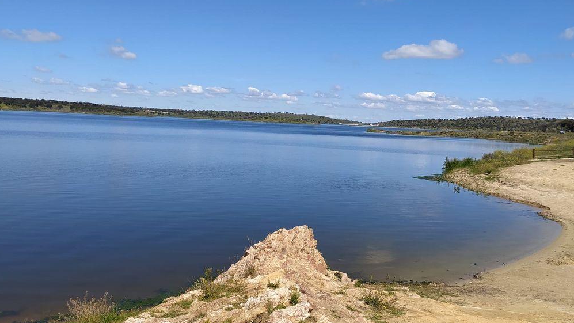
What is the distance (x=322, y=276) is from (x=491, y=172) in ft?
116

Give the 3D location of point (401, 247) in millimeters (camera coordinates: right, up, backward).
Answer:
(4988, -3738, -19082)

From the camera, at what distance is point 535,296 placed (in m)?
12.7

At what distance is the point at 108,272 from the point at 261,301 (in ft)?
27.0

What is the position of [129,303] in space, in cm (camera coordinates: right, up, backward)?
(-450, -405, -1277)

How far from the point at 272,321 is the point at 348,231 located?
13.7 m

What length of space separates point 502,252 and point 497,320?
951 centimetres

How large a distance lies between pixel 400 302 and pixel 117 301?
26.3 feet

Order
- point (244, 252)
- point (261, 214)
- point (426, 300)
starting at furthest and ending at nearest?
point (261, 214)
point (244, 252)
point (426, 300)

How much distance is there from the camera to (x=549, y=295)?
12.8 meters

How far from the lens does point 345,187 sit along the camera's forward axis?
119 ft

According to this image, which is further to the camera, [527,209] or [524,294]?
[527,209]

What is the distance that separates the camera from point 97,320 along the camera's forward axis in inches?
381

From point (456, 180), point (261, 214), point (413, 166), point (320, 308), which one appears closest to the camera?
point (320, 308)

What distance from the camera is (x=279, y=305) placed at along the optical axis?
928 cm

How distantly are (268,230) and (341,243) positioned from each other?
3857mm

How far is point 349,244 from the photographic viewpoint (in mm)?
19336

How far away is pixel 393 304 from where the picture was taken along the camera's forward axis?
1110cm

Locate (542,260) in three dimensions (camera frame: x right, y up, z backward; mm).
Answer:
(9971, -3866, -16898)

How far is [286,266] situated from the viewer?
1222 centimetres

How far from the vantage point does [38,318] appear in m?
11.9

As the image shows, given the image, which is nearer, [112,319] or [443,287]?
[112,319]

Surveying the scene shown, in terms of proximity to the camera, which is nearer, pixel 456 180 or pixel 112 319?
pixel 112 319
